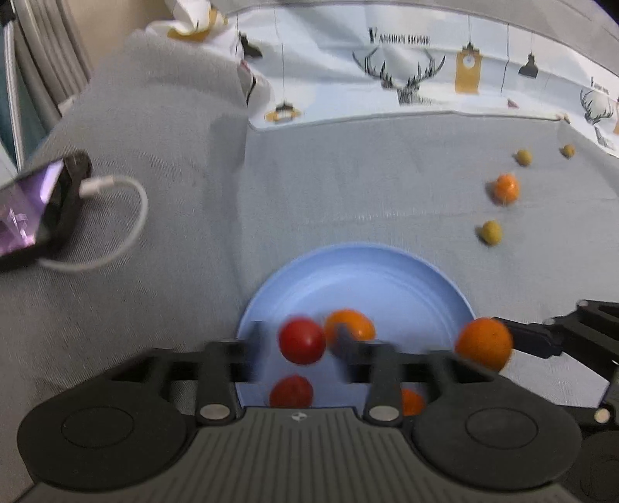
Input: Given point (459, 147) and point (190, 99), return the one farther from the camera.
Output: Point (459, 147)
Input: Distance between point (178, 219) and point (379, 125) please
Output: Approximately 35.5 centimeters
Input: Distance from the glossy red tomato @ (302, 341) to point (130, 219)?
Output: Approximately 15.1 centimeters
